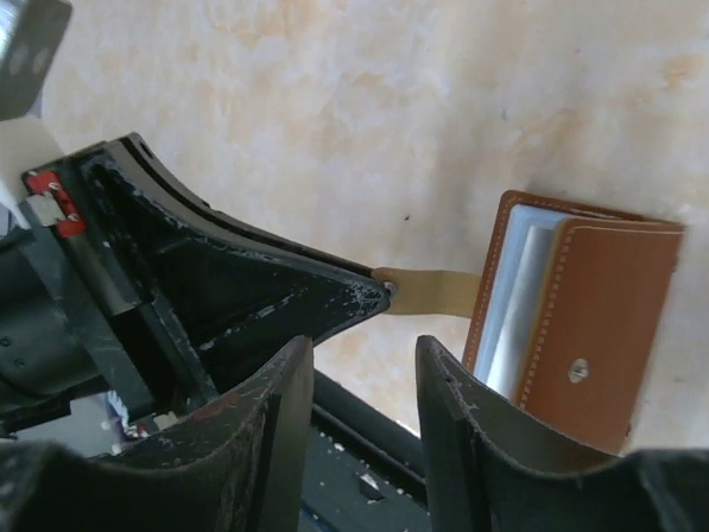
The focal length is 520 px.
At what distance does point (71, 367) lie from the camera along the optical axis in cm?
17.9

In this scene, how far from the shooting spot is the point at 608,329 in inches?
6.84

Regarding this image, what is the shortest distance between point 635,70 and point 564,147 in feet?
0.132

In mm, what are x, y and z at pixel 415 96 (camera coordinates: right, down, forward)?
(32, -89, 271)

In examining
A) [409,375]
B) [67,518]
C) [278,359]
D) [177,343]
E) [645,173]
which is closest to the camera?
[67,518]

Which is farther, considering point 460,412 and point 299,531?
point 299,531

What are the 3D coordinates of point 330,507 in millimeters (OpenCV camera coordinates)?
(-15, 158, 332)

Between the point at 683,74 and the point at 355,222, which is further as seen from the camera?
the point at 355,222

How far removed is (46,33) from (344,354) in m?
0.218

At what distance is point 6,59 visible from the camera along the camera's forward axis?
0.487ft

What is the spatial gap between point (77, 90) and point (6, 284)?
16.01 inches

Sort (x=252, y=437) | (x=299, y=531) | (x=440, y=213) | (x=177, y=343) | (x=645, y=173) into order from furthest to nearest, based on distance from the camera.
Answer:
(x=299, y=531)
(x=440, y=213)
(x=645, y=173)
(x=177, y=343)
(x=252, y=437)

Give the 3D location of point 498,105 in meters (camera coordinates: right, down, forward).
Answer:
(0.069, -0.077, 0.242)

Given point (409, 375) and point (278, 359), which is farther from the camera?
point (409, 375)

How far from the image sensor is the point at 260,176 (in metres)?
0.352

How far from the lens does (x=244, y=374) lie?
0.205 meters

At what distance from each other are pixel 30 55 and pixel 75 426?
49.7cm

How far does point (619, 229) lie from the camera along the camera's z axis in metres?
0.163

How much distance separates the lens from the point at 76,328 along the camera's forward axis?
0.541ft

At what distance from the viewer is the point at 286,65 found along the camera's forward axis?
32.9 cm

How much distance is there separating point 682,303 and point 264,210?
0.825ft

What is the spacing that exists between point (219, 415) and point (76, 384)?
0.124 meters

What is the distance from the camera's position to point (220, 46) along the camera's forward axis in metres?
0.368
